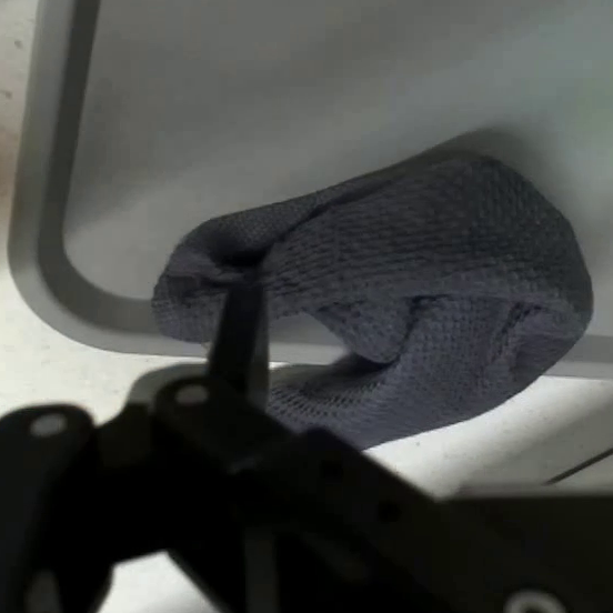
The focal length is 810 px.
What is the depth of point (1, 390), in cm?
38.0
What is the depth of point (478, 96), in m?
0.347
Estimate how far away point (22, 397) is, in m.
0.385
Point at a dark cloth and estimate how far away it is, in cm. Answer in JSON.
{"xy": [421, 254], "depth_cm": 31.3}
